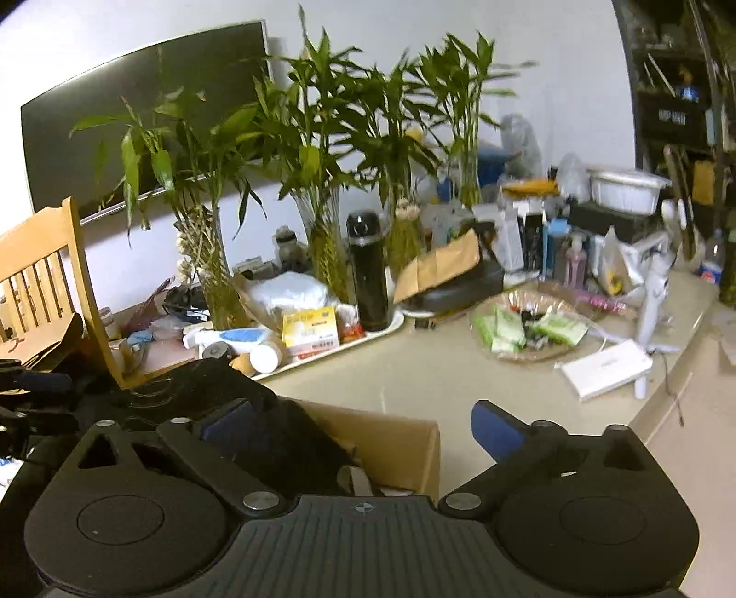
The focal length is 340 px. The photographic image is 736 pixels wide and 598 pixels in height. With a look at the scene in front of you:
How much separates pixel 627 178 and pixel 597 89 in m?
0.710

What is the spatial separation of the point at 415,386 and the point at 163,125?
2.117 ft

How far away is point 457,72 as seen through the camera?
0.696m

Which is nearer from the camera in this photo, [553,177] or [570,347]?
[570,347]

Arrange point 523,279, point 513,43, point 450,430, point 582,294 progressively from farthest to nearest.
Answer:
point 513,43, point 523,279, point 582,294, point 450,430

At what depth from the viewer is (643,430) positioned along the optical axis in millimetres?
411

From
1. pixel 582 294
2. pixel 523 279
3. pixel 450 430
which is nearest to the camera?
pixel 450 430

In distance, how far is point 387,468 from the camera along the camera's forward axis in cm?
27.6

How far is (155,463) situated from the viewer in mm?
71

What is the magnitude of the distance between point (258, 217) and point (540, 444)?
123.9 centimetres

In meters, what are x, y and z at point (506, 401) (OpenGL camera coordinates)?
(0.212, -0.123, -0.473)

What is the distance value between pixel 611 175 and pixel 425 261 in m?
0.552

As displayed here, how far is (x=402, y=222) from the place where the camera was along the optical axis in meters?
0.818

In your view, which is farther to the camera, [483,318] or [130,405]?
[483,318]

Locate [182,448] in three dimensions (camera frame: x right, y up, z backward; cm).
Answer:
(-4.3, -3.1, -7.0)

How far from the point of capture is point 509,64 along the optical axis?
47.38 inches

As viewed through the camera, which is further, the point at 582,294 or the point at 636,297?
the point at 582,294

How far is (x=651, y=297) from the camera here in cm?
41.6

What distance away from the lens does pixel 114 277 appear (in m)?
1.001

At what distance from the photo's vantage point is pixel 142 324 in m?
0.980

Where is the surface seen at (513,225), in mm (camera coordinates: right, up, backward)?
(378, 237, -789)

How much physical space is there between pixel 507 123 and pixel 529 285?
102.2cm

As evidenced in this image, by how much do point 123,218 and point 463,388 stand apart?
1.182 meters
